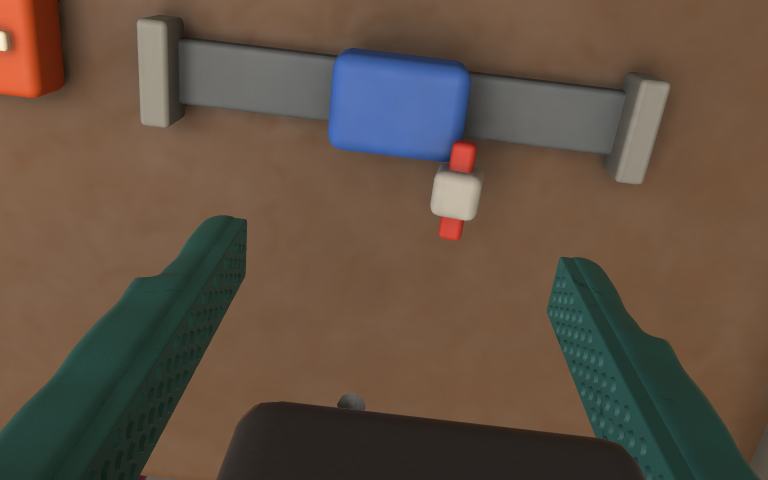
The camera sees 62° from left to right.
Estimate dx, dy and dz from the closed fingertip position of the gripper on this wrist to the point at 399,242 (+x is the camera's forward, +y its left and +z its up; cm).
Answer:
(23.0, -0.5, 0.5)

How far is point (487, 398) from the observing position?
1.451 feet

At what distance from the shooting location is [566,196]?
1.253ft

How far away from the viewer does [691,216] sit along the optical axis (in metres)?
0.384

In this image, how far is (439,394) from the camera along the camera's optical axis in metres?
0.442

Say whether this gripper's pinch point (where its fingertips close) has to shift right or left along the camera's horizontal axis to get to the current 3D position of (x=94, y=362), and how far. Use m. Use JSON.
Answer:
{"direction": "left", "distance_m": 0.051}

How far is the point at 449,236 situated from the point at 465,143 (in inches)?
1.94

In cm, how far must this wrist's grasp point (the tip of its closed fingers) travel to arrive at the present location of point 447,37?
21.8

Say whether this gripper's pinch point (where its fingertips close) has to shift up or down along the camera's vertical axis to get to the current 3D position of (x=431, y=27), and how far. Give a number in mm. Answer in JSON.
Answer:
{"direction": "up", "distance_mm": 123}

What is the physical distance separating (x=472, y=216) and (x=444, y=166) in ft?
0.096

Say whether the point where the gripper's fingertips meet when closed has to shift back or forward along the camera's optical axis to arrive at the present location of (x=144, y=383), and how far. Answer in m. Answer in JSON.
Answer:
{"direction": "back", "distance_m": 0.067}

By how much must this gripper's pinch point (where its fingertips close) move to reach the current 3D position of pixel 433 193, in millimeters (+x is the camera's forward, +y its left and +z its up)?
(150, -20, 30)

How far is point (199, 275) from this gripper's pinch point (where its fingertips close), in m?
0.055

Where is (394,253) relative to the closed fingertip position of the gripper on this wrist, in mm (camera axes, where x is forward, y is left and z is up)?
(233, -2, -2)

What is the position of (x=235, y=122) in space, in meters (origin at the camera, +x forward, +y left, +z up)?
(0.373, 0.087, 0.069)

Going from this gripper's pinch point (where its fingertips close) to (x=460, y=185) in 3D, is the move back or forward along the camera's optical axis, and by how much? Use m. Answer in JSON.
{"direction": "forward", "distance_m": 0.143}

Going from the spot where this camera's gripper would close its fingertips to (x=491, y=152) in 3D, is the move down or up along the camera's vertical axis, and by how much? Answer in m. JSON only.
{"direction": "up", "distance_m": 0.058}

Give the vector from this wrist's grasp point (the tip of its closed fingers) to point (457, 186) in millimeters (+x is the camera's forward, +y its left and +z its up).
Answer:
(144, -32, 33)

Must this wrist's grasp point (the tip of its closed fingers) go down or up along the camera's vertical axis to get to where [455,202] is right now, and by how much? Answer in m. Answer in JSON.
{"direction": "up", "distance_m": 0.025}

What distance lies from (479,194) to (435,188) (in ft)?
0.072
